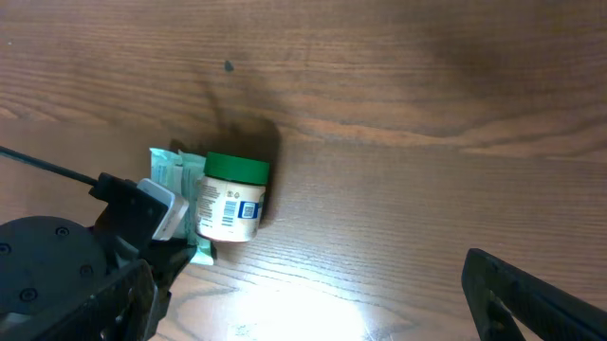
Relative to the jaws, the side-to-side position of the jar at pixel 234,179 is 65 mm left.
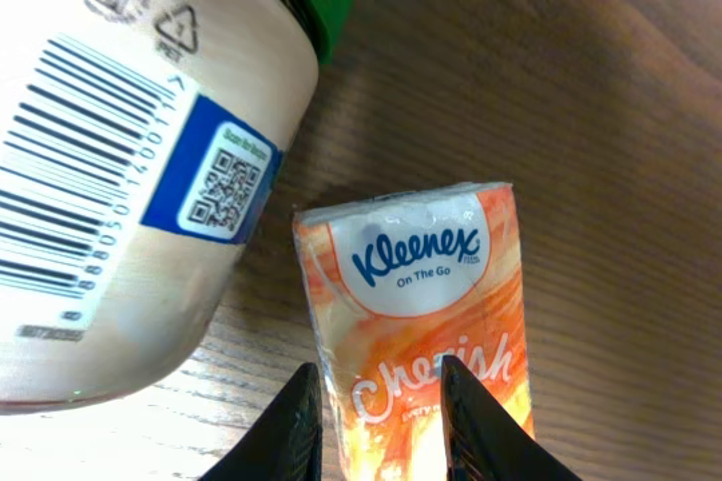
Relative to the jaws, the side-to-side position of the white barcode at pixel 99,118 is 28 mm left.
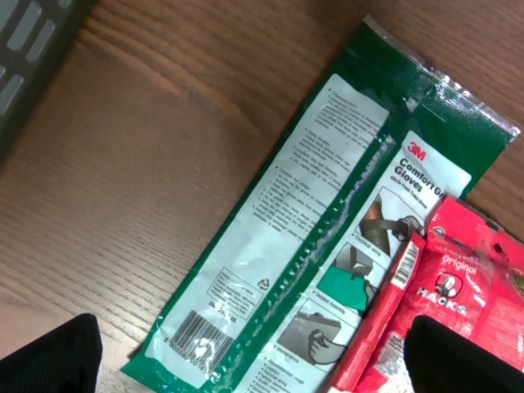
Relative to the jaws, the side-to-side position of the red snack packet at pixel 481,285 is 157 mm right.
